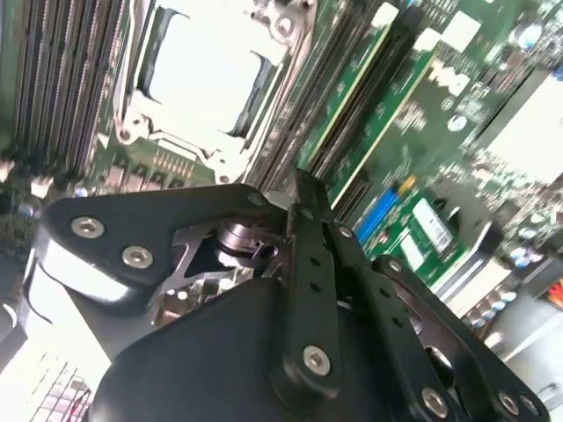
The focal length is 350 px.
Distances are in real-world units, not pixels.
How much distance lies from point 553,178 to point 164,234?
0.637 ft

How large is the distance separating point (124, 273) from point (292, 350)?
36mm

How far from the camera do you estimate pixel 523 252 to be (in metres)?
0.20

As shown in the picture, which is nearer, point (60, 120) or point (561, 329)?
point (60, 120)

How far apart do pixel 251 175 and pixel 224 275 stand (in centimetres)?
8.7

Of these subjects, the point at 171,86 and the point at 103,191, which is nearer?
the point at 171,86

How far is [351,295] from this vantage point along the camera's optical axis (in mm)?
103

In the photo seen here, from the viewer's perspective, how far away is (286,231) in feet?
0.38

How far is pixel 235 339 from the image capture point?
0.07 m

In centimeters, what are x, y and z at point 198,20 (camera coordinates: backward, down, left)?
(-14.8, -8.0, 3.5)

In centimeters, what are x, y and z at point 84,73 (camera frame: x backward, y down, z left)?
(-16.5, -6.5, 9.3)

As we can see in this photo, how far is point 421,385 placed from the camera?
69 millimetres

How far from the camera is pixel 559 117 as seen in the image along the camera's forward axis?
0.16 m

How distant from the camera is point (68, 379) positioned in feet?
0.60

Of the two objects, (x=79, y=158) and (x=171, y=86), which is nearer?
(x=171, y=86)

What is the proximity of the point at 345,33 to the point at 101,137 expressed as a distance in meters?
0.13

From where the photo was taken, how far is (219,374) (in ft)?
0.20
